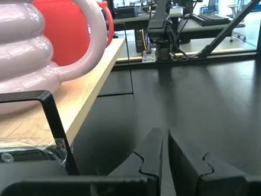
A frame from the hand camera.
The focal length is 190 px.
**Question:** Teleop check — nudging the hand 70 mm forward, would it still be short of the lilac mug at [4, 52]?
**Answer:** nope

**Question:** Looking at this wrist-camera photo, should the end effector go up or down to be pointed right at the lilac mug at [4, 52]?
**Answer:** up

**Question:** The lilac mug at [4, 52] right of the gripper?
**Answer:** nope

